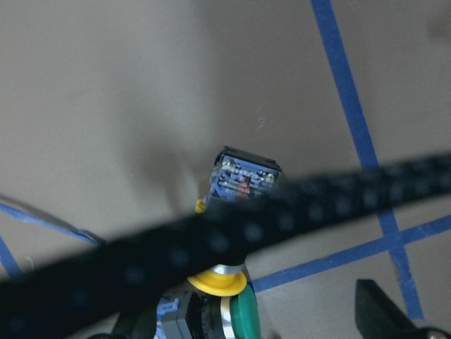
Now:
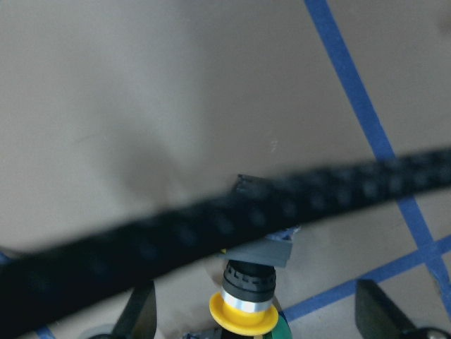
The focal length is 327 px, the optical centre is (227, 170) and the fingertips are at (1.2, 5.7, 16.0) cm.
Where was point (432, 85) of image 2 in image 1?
[415, 83]
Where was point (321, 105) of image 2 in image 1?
[311, 90]
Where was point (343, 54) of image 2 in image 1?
[337, 43]
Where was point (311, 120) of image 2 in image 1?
[300, 103]
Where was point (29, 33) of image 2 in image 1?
out of view
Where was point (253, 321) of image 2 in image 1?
[222, 283]
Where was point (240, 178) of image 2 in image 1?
[226, 148]
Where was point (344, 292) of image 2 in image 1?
[311, 270]
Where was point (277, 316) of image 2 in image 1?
[245, 283]
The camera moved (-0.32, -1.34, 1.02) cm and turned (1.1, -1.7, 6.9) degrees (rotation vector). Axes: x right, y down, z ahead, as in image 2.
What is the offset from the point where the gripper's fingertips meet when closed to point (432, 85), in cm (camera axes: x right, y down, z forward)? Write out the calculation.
In image 1: (415, 83)
Lens distortion: small
Corrected for the turn = (415, 83) rotated by (-1.1, 1.7, -6.9) degrees = (415, 65)
Disparity in y = 65 - 85 = -20 px
Pixels from centre = 65 - 170 = -105 px
Depth = (focal length * move down - pixels from centre * move ahead) / disparity = (327 * (-1.34) - (-105) * 1.02) / (-20) = (-438.18 - (-107.1)) / (-20) = -331.08 / (-20) = 16.6 cm
Right of the camera = (x - centre x) * depth / focal length = (432 - 227) * 16.6 / 327 = 10.4 cm
Down from the camera = (y - centre y) * depth / focal length = (85 - 170) * 16.6 / 327 = -4.3 cm
Offset = (right, down, depth) - fingertips = (10.4, -4.3, 16.6) - (1.2, 5.7, 16.0) = (9.2, -10.0, 0.6) cm
Between the fingers? no
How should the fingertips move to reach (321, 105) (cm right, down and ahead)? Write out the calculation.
In image 1: (311, 90)
Lens distortion: small
Corrected for the turn = (311, 90) rotated by (-1.1, 1.7, -6.9) degrees = (311, 86)
Disparity in y = 86 - 105 = -19 px
Pixels from centre = 86 - 170 = -84 px
Depth = (focal length * move down - pixels from centre * move ahead) / disparity = (327 * (-1.34) - (-84) * 1.02) / (-19) = (-438.18 - (-85.68)) / (-19) = -352.5 / (-19) = 18.6 cm
Right of the camera = (x - centre x) * depth / focal length = (321 - 227) * 18.6 / 327 = 5.3 cm
Down from the camera = (y - centre y) * depth / focal length = (105 - 170) * 18.6 / 327 = -3.7 cm
Offset = (right, down, depth) - fingertips = (5.3, -3.7, 18.6) - (1.2, 5.7, 16.0) = (4.1, -9.4, 2.6) cm
Between the fingers? no
